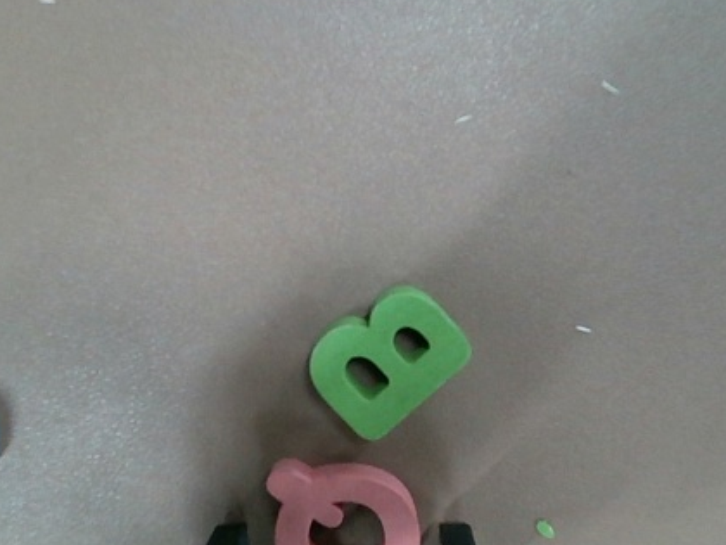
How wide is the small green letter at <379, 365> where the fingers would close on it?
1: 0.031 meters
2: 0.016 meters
1
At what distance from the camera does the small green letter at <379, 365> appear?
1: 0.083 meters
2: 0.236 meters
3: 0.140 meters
3
